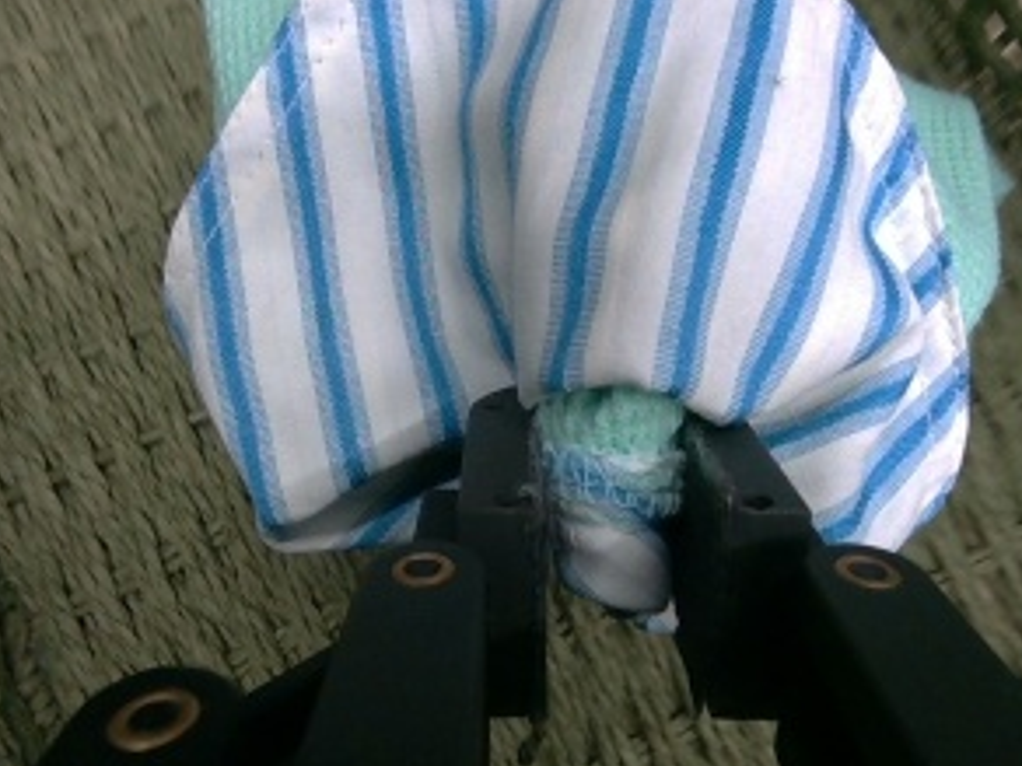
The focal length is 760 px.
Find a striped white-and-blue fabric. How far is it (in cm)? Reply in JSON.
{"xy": [554, 187], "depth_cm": 8.5}
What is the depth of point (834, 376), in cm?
9.1
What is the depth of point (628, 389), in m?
0.091
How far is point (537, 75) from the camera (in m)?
0.085
